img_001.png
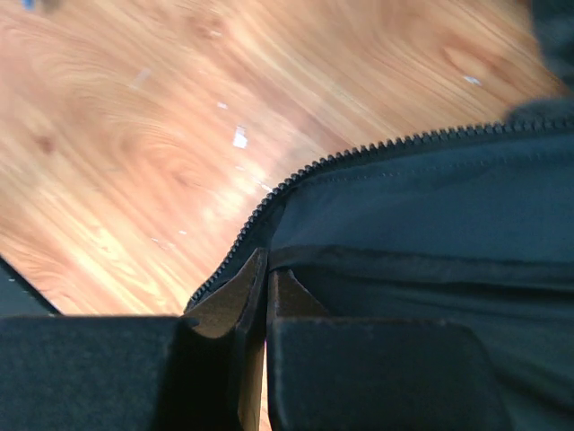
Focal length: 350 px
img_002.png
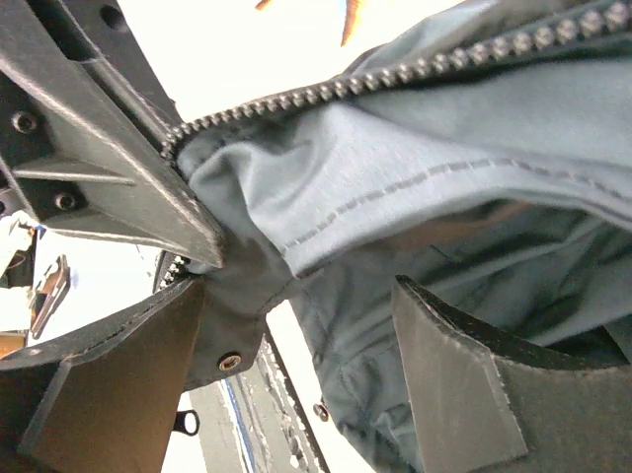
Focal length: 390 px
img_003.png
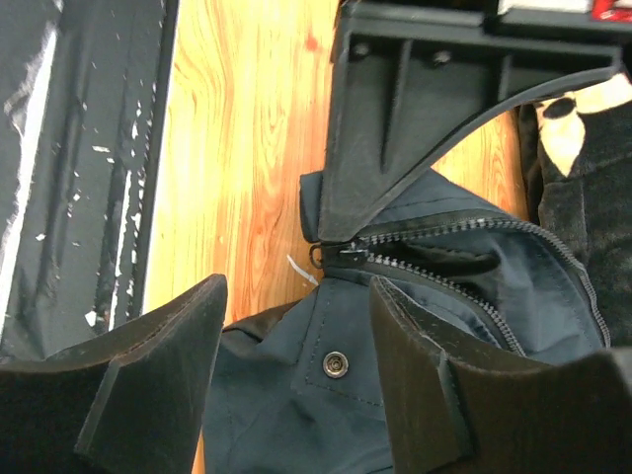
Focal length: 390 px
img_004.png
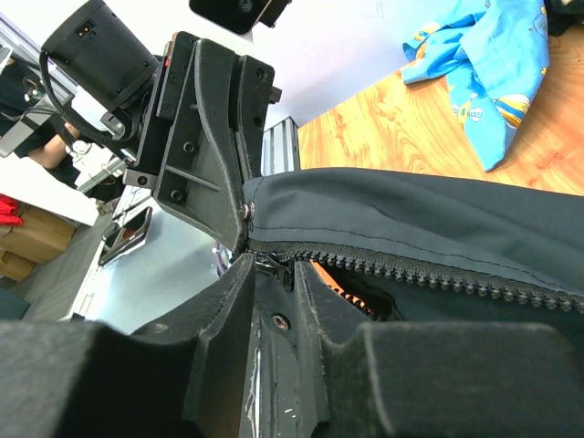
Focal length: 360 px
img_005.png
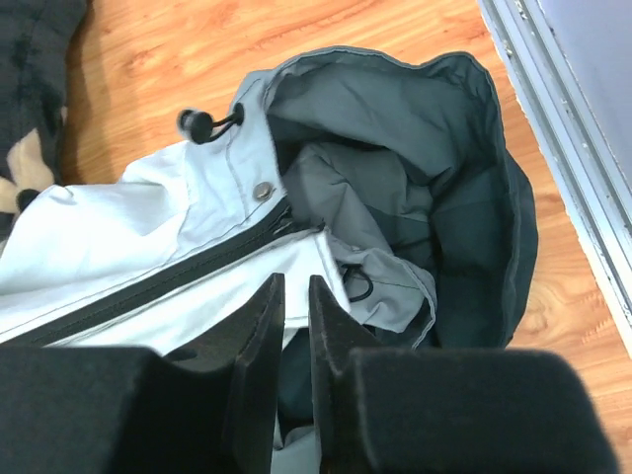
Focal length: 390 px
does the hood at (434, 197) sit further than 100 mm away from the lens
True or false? True.
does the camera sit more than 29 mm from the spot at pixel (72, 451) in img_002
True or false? True.
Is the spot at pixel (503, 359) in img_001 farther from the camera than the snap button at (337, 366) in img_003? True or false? True.
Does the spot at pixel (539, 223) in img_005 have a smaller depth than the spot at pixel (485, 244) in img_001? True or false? False.
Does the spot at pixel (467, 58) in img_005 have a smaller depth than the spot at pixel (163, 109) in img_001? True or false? True.
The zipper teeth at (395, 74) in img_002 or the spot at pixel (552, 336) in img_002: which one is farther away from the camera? The spot at pixel (552, 336) in img_002.
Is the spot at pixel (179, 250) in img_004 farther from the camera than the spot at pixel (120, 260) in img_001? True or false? True.
